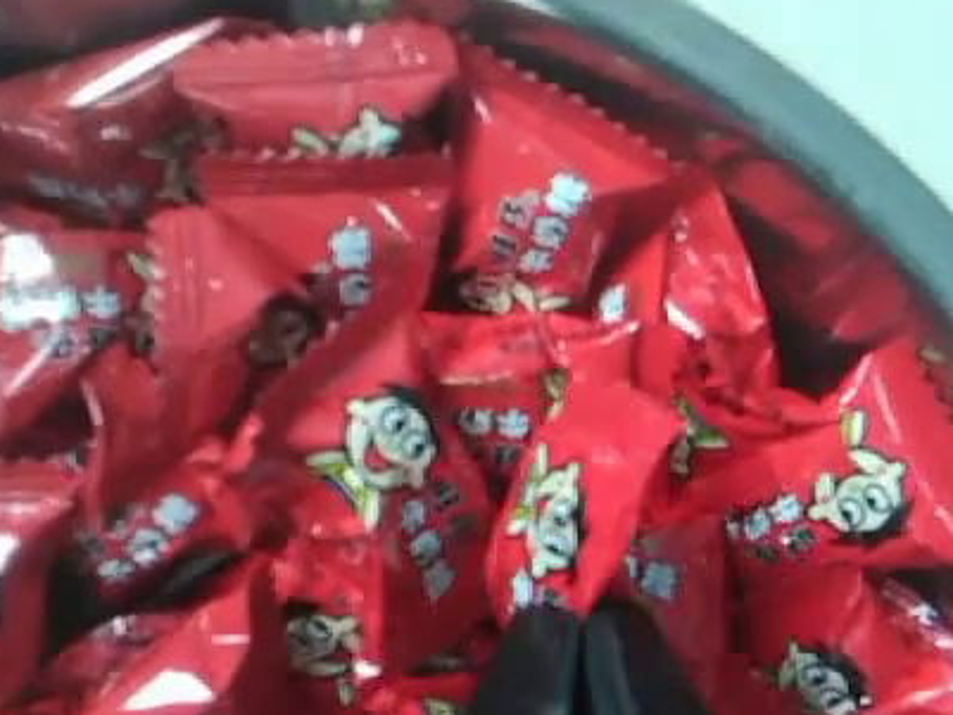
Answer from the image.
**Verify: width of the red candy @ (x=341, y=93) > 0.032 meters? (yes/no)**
No.

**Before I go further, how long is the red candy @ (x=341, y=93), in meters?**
0.028

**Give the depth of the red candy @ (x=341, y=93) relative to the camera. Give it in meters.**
0.132

